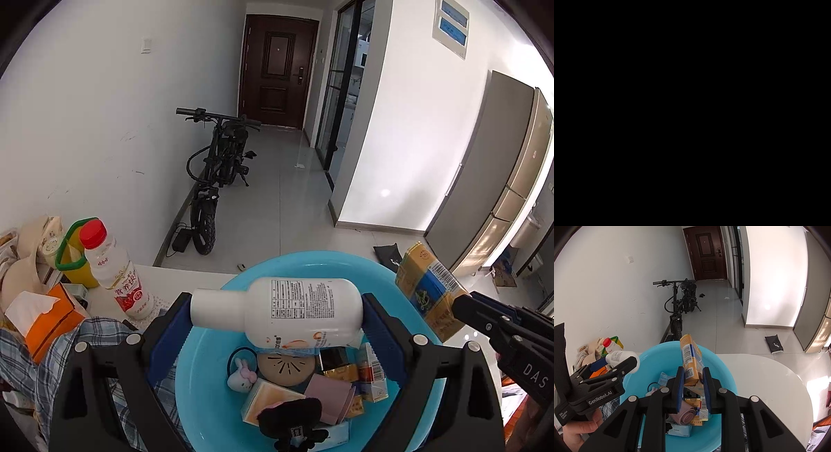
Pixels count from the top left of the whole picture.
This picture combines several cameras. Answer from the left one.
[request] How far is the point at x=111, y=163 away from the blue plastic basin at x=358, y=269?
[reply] 0.968 m
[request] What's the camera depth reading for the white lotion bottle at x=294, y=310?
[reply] 0.095 m
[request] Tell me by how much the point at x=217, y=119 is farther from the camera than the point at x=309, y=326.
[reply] 0.879 m
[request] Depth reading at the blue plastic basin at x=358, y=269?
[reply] 0.245 m
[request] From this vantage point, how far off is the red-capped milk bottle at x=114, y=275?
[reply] 0.221 m
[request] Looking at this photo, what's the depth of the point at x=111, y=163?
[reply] 0.661 m
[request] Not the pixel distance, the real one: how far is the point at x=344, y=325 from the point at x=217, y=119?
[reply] 1.144 m
